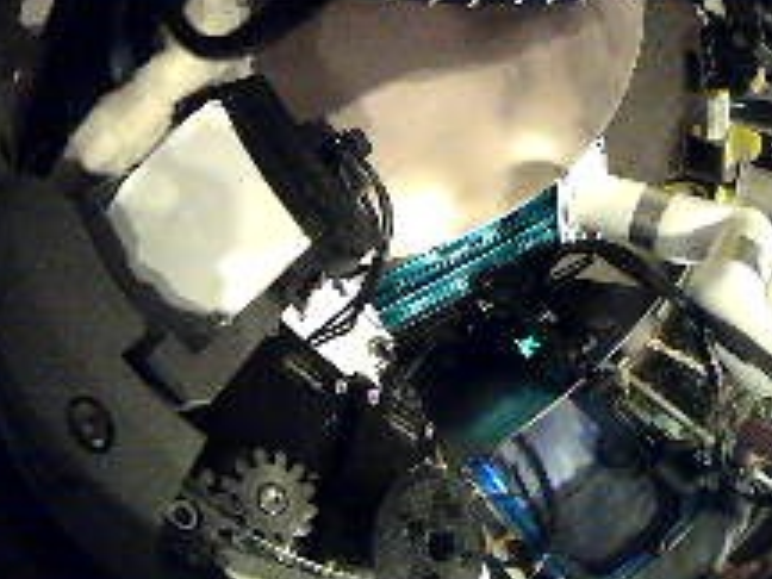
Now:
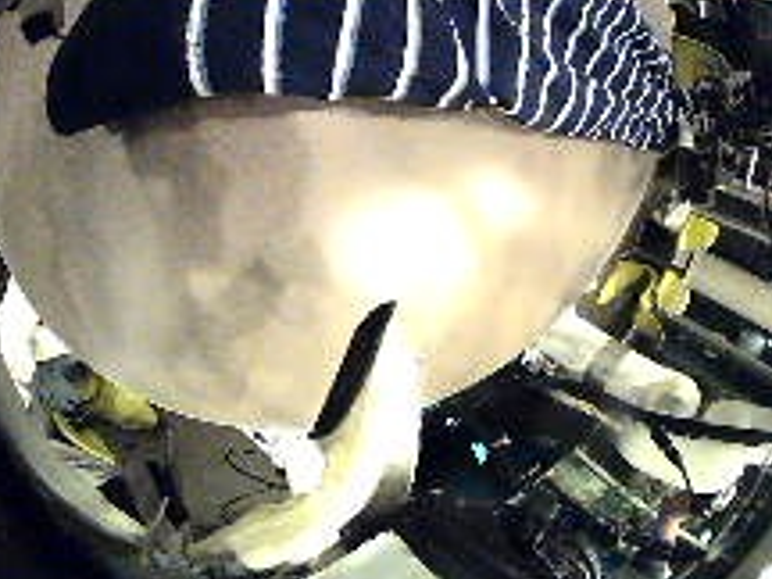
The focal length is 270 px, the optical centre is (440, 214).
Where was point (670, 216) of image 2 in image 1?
[711, 129]
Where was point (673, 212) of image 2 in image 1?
[714, 124]
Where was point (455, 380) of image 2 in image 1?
[460, 213]
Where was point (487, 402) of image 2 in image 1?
[528, 292]
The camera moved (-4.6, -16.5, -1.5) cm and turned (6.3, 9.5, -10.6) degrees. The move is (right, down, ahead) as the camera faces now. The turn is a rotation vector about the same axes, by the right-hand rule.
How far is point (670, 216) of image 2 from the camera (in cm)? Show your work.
In image 1: (711, 129)
Lens distortion: too large to triangulate
Depth: about 279.8 cm
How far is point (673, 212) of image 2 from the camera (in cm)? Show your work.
In image 1: (714, 124)
Lens distortion: too large to triangulate
Depth: about 276.8 cm
